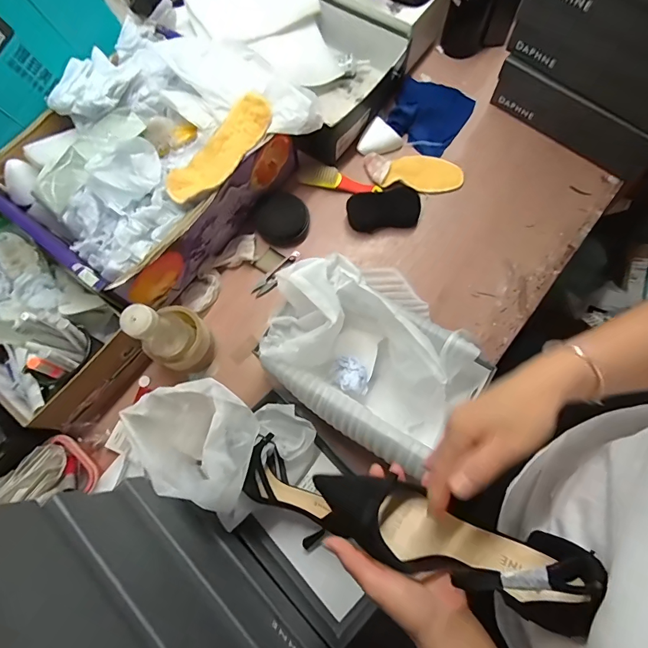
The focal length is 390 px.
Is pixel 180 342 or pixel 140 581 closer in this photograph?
pixel 140 581

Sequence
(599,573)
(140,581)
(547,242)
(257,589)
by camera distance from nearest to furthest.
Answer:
1. (599,573)
2. (140,581)
3. (257,589)
4. (547,242)

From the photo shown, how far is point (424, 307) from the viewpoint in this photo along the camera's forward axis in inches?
24.62

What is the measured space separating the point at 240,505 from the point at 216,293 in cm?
33.3

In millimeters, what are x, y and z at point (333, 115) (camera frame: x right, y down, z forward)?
(18, -407, 771)

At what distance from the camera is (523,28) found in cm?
63.7

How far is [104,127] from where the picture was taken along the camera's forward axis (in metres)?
0.567

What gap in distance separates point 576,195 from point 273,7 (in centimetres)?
66.0

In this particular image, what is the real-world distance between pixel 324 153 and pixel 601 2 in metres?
0.438

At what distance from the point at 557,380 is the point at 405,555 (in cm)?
21.2

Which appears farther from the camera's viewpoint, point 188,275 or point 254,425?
point 188,275

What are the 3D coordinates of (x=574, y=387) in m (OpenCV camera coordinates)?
(0.201, 0.051, 0.316)

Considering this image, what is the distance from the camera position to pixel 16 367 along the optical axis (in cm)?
56.7

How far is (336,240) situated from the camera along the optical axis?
2.317 feet

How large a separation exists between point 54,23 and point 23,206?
0.269 m

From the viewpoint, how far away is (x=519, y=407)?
0.315 metres

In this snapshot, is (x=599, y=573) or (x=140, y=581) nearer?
(x=599, y=573)

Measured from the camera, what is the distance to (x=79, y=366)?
54.7cm

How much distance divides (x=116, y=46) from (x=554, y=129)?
0.776m

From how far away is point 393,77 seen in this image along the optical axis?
28.27 inches

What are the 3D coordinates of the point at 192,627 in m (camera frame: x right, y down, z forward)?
(-0.123, 0.283, 0.368)

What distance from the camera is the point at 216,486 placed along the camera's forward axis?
432mm

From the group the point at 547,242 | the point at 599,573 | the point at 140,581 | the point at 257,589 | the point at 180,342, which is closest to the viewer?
the point at 599,573
